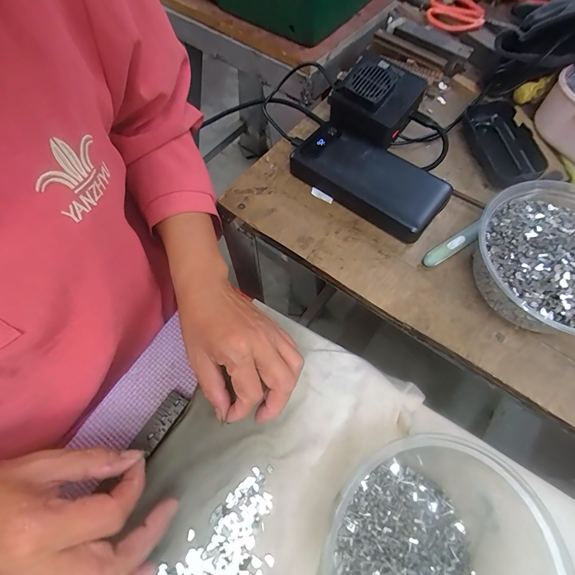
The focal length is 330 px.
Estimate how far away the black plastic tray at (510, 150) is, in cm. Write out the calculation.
Opposite edges: (481, 103), (523, 182)
Actual size ≈ 9.7 cm
Apparent size = sqrt((523 - 481)^2 + (182 - 103)^2) = 89 px
Distance from the camera = focal length * actual size / apparent size = 330 * 9.7 / 89 = 36.0 cm
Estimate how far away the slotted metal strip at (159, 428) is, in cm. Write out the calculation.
Opposite edges: (183, 393), (139, 450)
Actual size ≈ 5.9 cm
Apparent size = sqrt((183 - 139)^2 + (450 - 393)^2) = 72 px
Distance from the camera = focal length * actual size / apparent size = 330 * 5.9 / 72 = 27.0 cm
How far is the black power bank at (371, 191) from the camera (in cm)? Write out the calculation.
Opposite edges: (304, 140), (434, 218)
Actual size ≈ 15.8 cm
Apparent size = sqrt((434 - 304)^2 + (218 - 140)^2) = 152 px
Distance from the camera = focal length * actual size / apparent size = 330 * 15.8 / 152 = 34.3 cm
